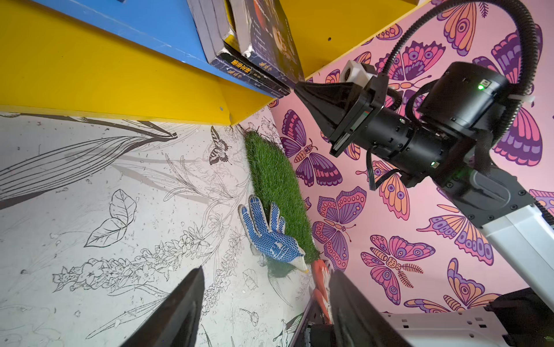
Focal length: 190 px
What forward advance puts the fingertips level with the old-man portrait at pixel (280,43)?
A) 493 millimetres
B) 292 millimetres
B)
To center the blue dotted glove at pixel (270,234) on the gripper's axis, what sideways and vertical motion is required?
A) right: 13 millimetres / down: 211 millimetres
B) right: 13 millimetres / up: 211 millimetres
A)
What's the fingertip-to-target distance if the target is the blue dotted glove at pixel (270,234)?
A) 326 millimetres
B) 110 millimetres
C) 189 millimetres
A)
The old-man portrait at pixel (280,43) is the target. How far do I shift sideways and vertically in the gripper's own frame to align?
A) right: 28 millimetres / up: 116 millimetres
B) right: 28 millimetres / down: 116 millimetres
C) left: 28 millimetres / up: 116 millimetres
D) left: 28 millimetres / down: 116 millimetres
A)
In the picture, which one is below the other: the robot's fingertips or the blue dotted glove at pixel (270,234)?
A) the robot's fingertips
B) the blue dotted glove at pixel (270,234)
A)
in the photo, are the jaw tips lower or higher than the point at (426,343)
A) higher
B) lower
A)
